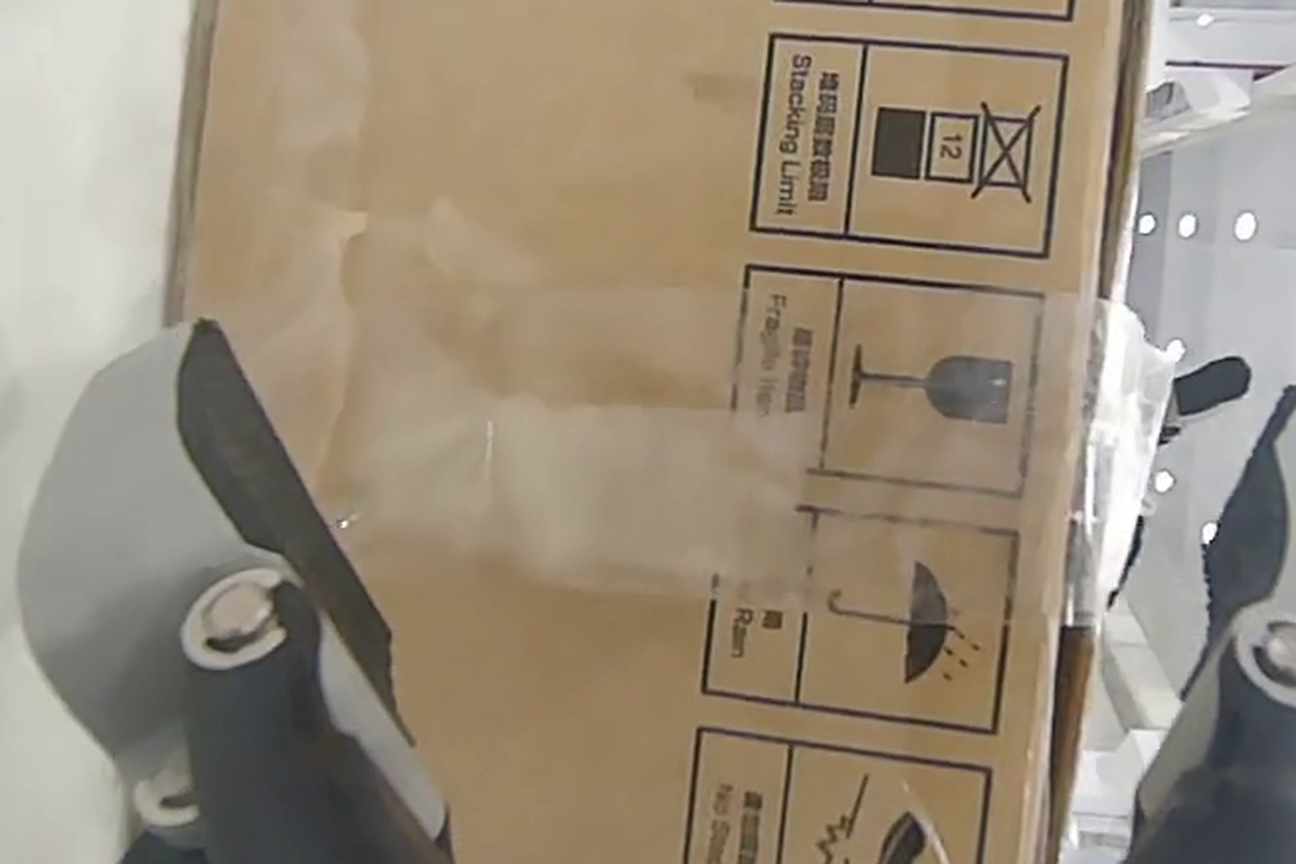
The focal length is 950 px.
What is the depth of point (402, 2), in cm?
15.7
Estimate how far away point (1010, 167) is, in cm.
14.9
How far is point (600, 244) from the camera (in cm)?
15.6
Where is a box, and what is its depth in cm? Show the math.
Position in the image: (671, 80)
Edges: (177, 268), (1091, 349)
Span in pixels = √((1091 − 177)² + (349 − 268)²) = 918 px
True span ≈ 15.2 cm
Distance = focal length × true span / span in pixels = 950 × 15.2 / 918 = 15.7 cm
